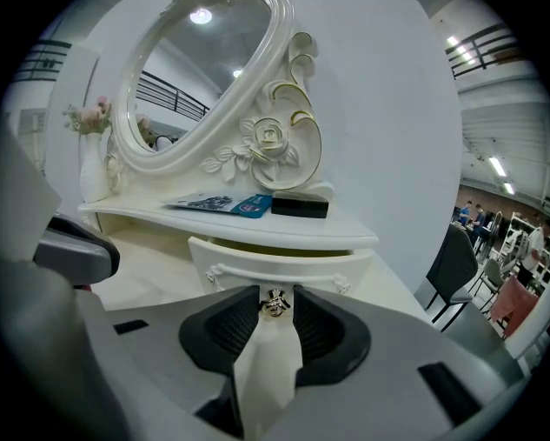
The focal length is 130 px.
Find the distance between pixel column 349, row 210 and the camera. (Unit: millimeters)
252 mm
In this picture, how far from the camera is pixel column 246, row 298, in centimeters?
8.8 cm
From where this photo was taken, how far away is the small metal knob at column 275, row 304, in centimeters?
10.5 cm
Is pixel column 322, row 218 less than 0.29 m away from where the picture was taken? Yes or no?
yes
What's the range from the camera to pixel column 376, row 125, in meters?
0.191 m
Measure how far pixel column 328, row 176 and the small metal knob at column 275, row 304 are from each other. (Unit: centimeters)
22.5 cm
